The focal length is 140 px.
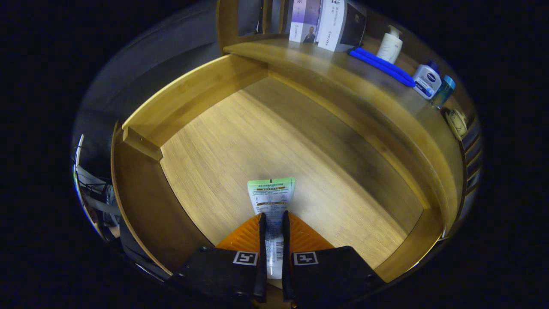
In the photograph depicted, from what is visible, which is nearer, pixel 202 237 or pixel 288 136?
pixel 202 237

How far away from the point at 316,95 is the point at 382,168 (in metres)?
0.18

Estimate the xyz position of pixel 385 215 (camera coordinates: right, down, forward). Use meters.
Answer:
(0.163, 0.096, 0.151)

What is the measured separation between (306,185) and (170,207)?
0.601 ft

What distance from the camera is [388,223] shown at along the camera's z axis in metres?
0.14

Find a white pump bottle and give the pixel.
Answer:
(390, 45)

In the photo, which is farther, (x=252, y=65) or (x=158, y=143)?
(x=252, y=65)

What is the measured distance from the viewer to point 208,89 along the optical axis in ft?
0.61

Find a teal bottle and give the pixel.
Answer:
(444, 90)

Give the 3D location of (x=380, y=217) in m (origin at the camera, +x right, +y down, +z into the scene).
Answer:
(0.151, 0.097, 0.150)

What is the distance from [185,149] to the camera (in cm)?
19.1

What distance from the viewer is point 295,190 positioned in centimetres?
17.0

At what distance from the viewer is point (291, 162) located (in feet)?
0.61

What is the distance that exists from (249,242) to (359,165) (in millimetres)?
181

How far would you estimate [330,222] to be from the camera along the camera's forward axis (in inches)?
6.03

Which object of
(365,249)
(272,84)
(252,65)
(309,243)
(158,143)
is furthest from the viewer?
(272,84)

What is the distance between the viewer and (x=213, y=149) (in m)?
0.19

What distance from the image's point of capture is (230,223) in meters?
0.15

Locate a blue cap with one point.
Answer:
(427, 79)

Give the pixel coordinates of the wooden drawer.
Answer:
(188, 92)

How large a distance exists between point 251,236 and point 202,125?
0.21 meters
